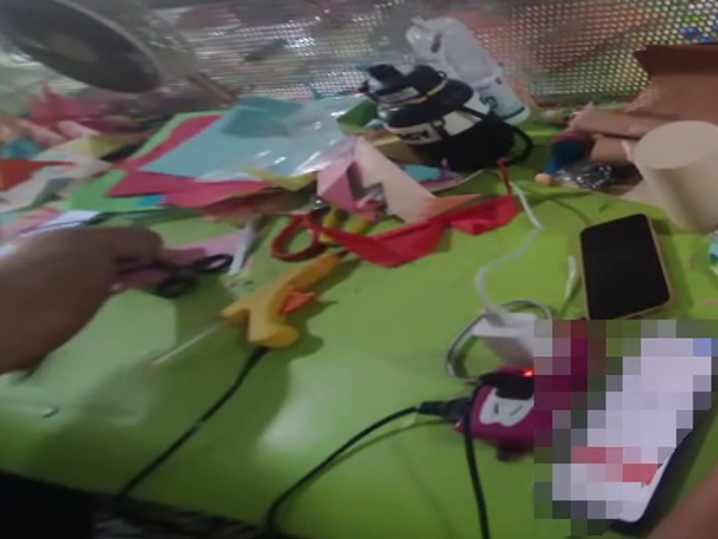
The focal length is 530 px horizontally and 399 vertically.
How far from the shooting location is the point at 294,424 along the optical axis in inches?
22.88

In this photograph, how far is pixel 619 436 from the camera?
0.38 m

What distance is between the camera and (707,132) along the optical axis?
0.39 meters

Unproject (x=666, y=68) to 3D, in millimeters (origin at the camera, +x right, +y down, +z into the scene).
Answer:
(289, -310, 581)

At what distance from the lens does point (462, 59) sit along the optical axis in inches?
28.86

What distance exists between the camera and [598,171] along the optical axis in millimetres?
598

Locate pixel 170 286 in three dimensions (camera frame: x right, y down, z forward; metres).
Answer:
(-0.183, 0.015, 0.904)

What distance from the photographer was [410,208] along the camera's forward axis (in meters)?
0.71

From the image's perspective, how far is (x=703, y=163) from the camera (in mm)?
392

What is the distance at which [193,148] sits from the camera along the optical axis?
1128mm

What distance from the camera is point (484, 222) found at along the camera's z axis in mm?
660
